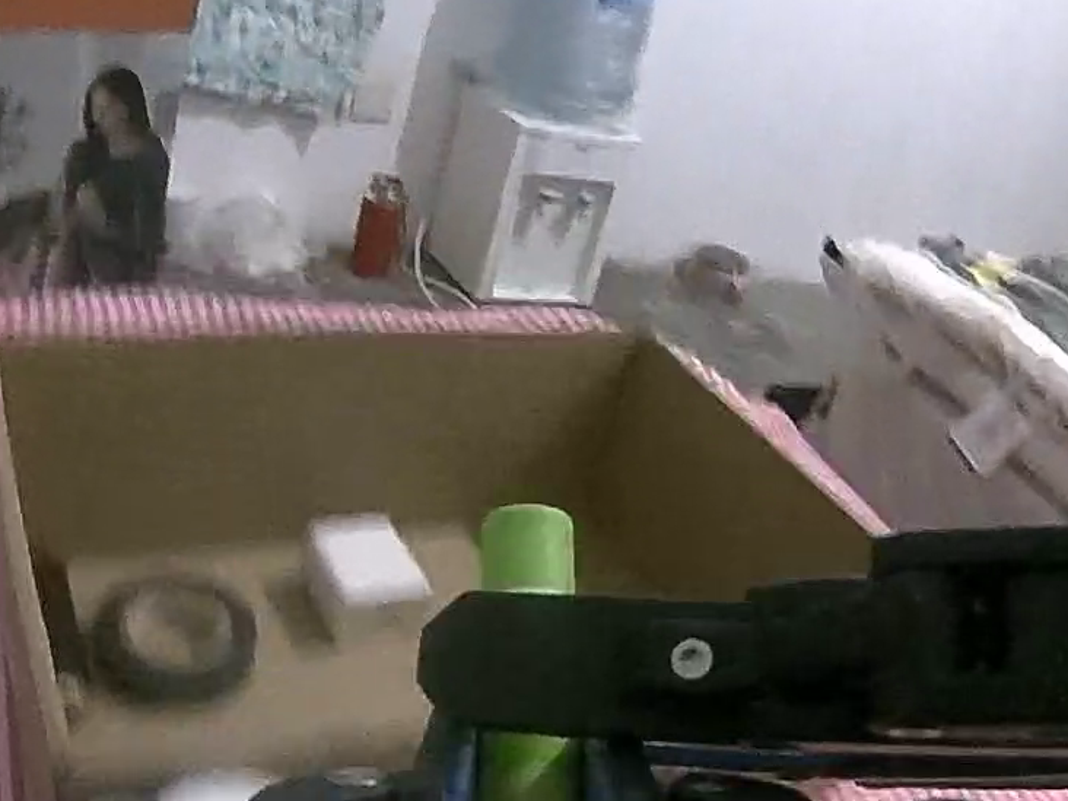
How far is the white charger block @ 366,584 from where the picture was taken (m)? 0.452 m.
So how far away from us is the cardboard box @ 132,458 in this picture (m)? 0.437 m.
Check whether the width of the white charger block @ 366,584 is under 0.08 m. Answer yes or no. Yes.
